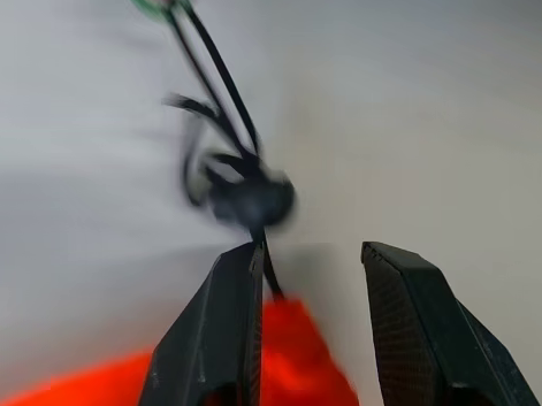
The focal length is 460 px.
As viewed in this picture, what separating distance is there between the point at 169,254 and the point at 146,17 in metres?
0.080

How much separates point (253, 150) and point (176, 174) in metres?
0.023

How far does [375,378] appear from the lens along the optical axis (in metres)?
0.095

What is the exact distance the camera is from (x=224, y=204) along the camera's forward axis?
0.398 ft

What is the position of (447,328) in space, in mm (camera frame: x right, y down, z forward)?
(26, 18, 65)

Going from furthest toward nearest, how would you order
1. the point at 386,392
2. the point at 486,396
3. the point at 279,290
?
the point at 279,290 > the point at 386,392 > the point at 486,396

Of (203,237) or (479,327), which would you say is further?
(203,237)

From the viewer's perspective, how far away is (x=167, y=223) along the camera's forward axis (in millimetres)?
120

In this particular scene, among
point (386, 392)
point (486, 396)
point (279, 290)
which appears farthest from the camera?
point (279, 290)

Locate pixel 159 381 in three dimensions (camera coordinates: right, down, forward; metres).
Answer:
(-0.015, 0.024, 0.060)

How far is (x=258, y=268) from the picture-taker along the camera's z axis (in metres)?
0.083

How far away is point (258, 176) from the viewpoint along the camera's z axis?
127 millimetres

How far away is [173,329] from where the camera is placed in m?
0.068

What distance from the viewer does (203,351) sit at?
62mm

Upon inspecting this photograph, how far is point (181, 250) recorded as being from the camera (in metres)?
0.116

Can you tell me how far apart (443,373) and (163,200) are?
0.279 ft

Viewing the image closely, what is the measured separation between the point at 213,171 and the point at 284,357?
0.058 m

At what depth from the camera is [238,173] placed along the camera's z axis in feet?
0.417

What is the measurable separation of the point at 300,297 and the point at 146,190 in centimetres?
5.0

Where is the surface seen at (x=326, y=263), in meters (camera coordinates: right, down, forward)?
(0.014, 0.015, 0.115)

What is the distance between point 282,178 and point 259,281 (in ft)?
0.171

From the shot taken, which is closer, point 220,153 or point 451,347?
point 451,347
